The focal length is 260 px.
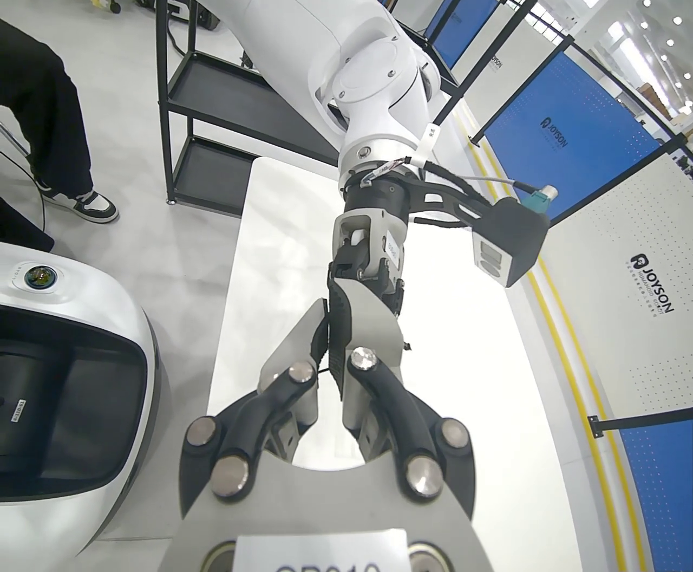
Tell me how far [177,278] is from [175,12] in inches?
61.64

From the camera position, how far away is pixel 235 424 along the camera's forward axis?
67 millimetres

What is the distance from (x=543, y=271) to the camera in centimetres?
162.4

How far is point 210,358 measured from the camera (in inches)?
28.97

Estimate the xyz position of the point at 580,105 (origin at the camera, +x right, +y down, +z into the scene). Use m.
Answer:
(1.487, -1.066, 1.446)

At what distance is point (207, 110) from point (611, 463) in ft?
7.790

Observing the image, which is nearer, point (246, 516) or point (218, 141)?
point (246, 516)

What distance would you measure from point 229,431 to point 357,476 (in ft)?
0.108

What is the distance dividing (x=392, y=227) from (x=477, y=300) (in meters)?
0.420

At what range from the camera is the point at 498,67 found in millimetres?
1916

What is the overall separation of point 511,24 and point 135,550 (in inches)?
53.69

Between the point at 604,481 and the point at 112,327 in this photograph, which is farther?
the point at 604,481

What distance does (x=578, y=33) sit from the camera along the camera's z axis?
7.519 feet

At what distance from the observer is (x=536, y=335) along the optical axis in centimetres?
146.8

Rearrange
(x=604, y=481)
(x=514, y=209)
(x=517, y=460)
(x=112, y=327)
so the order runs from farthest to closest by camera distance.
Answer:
(x=604, y=481)
(x=112, y=327)
(x=517, y=460)
(x=514, y=209)

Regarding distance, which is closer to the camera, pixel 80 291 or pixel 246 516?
pixel 246 516

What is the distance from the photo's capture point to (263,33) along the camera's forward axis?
0.200 meters

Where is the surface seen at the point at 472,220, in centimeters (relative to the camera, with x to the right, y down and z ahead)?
(9.2, -4.0, 17.4)

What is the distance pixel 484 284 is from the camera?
56.1 cm

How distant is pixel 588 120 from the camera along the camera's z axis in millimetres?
1414

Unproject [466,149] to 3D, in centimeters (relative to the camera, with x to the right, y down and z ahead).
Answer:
(106.0, -107.3, 208.7)

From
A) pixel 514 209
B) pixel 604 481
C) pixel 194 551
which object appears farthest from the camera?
pixel 604 481

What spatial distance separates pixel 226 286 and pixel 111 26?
1352 millimetres
